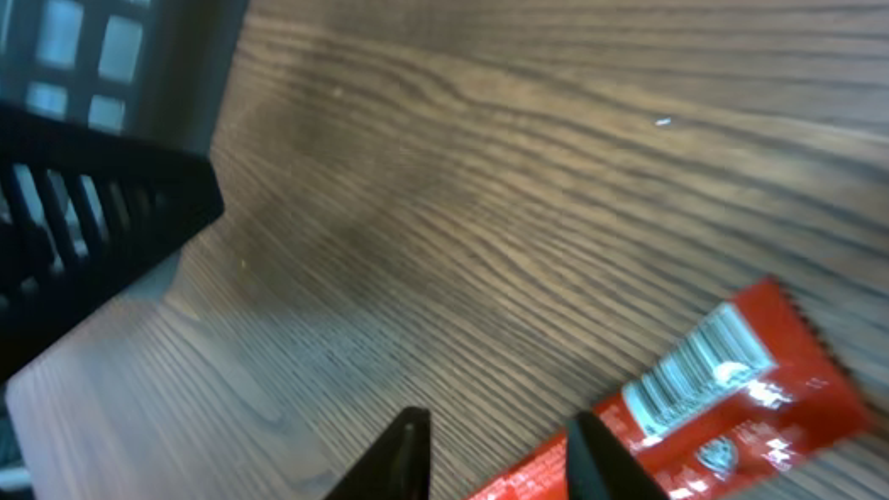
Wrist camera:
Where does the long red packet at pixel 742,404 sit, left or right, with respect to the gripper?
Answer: Hmm, right.
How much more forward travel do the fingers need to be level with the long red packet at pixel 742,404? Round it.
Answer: About 0.02 m, forward only.
